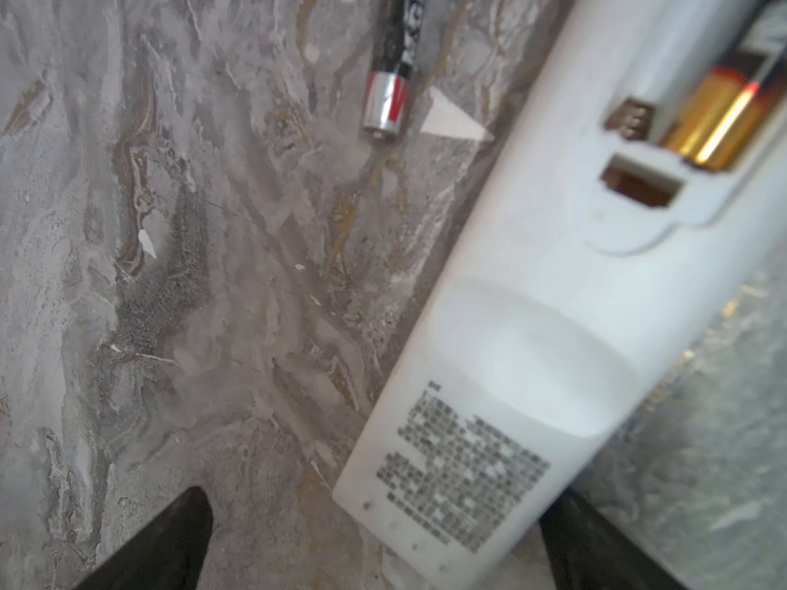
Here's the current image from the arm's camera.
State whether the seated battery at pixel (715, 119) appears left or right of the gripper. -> Right
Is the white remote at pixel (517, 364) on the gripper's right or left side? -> Right
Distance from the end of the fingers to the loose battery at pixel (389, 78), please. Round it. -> ~10 centimeters
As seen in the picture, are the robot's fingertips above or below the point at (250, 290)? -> Below
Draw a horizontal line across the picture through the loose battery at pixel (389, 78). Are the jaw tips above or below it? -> Below
